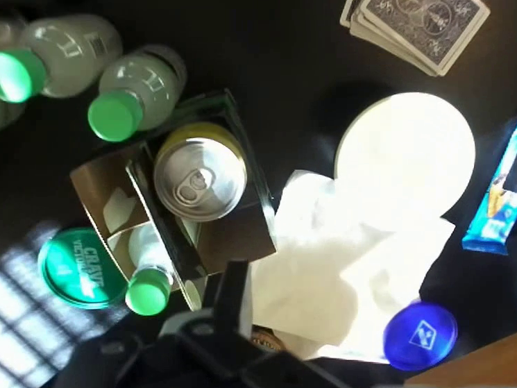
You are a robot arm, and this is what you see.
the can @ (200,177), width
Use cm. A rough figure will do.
Around 5 centimeters
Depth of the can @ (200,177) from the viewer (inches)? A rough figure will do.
Around 12 inches
